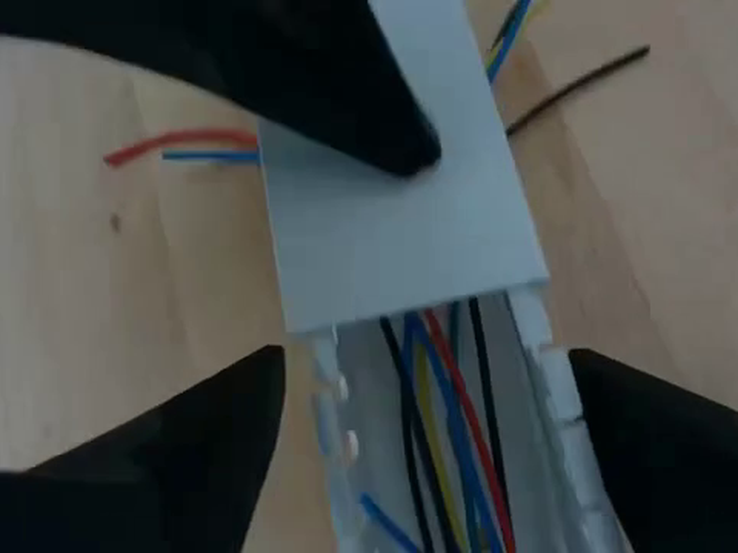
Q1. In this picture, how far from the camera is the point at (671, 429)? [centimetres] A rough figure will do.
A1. 7

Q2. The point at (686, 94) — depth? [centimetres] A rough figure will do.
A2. 15

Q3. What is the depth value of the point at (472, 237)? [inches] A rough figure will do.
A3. 4

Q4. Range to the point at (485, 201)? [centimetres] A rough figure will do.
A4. 9

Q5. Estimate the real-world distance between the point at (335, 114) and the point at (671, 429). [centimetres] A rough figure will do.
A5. 7

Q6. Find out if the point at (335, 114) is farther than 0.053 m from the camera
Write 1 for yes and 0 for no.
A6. 1

